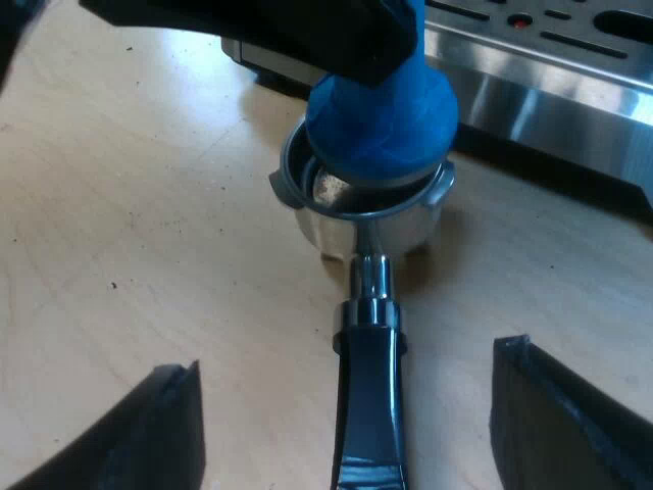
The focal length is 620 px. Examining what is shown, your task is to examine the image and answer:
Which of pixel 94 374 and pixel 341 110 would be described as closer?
pixel 341 110

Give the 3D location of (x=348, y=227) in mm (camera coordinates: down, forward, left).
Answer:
(-10, 212, -4)

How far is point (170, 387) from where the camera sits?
0.101 meters

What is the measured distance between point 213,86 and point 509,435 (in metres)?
0.305

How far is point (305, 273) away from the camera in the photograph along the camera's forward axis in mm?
272

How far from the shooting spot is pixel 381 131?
18.7 centimetres

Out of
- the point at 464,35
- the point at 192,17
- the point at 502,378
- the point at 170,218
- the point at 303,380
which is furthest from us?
the point at 170,218

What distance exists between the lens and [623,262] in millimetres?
255

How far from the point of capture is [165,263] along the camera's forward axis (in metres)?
0.284

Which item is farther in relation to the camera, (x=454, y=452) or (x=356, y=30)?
(x=454, y=452)

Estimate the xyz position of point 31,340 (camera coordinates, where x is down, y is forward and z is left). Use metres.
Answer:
(0.036, 0.267, 0.129)

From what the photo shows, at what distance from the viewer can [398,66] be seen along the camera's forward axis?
6.34 inches

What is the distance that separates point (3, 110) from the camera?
0.376 meters

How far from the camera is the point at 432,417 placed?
0.735 ft

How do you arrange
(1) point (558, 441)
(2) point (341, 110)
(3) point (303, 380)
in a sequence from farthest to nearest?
(3) point (303, 380) → (2) point (341, 110) → (1) point (558, 441)

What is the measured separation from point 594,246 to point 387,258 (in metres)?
0.096

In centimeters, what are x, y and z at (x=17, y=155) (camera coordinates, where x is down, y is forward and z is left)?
(-5.6, 34.7, 17.5)

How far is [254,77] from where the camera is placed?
366 mm

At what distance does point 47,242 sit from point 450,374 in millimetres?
200

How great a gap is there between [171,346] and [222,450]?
0.052 meters

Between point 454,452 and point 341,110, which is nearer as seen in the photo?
point 341,110

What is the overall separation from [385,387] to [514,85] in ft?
0.453

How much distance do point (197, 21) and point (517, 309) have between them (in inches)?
6.43
